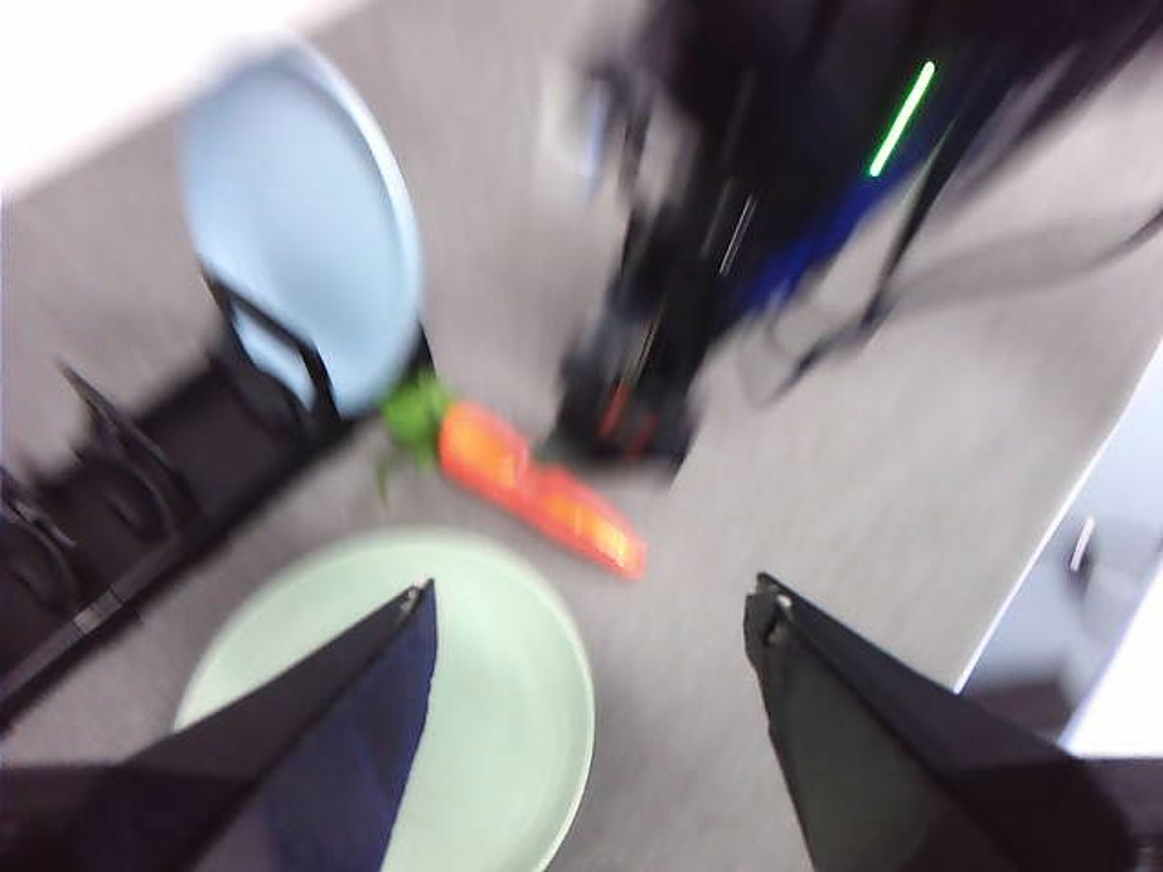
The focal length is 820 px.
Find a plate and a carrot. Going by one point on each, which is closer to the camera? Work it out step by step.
Plate: pixel (493, 691), depth: about 42.5 cm
Carrot: pixel (536, 491), depth: about 47.5 cm
Comparison: 42.5 < 47.5
Closer to the camera: plate
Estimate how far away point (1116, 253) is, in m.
0.600
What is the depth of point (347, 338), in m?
0.500
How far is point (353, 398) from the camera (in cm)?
49.8
